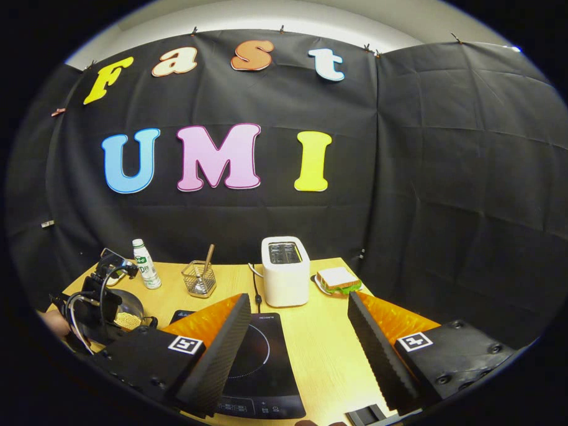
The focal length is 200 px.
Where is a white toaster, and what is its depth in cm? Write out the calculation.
Position in the image: (284, 256)
Endpoints: (263, 272), (309, 269)
Size in the image = sqrt((309 - 263)**2 + (272 - 269)**2) = 46 px
Actual size ~ 11.7 cm
Depth = focal length * actual size / size in the image = 200 * 11.7 / 46 = 50.9 cm
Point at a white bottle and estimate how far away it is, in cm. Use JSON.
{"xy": [143, 259], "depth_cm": 49.6}
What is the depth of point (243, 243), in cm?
91.9
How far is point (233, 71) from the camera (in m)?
0.745
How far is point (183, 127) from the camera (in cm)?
74.0
